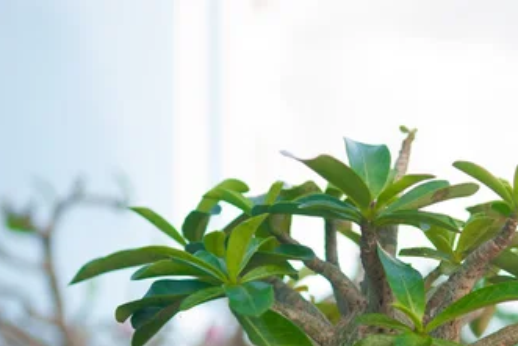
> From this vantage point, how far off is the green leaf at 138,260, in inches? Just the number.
26
